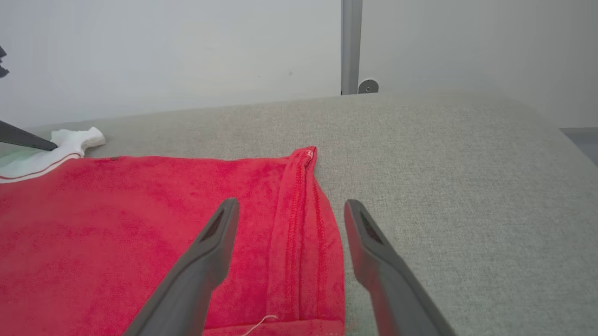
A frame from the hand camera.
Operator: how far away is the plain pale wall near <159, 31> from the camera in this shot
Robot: 47.3 cm.
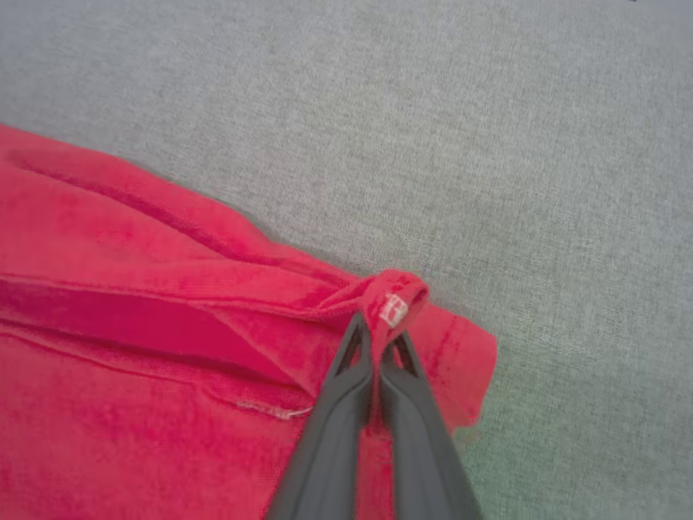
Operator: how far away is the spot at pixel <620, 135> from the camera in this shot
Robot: 17.6 cm.
